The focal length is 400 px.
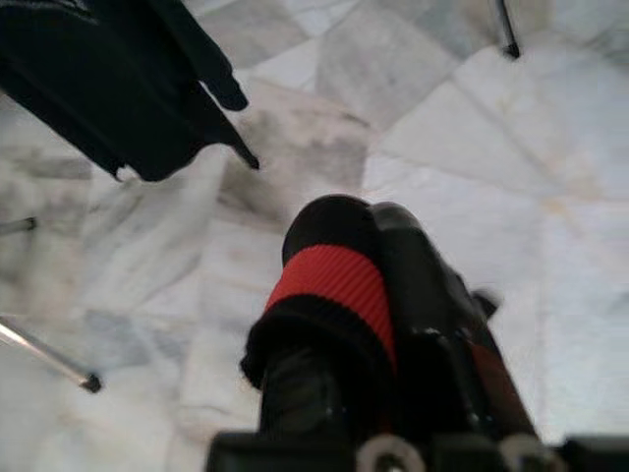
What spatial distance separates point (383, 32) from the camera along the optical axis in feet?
3.071

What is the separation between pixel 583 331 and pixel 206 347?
2.175ft

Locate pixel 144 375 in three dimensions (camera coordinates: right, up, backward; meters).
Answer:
(-0.337, -0.285, -0.784)

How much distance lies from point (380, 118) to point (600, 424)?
66.0 centimetres

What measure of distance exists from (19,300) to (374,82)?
0.944 m

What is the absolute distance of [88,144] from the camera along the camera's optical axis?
689 mm

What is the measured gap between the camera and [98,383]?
79.6 cm

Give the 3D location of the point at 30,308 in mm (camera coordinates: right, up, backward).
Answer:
(-635, -173, -883)

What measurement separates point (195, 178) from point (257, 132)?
17.9 cm

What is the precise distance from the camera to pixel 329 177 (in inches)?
32.92

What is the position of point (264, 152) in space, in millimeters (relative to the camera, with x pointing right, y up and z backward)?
(-113, 176, -894)

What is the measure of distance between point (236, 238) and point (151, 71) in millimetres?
442

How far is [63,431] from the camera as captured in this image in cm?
78.5

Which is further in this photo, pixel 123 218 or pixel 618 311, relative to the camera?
pixel 123 218

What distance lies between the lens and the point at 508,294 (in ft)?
2.189

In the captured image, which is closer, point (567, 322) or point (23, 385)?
point (567, 322)

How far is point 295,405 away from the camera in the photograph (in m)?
0.063

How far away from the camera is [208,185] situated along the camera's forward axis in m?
0.898

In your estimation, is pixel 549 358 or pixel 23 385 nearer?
pixel 549 358

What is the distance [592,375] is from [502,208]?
30.3 cm

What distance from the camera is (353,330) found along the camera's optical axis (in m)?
0.069
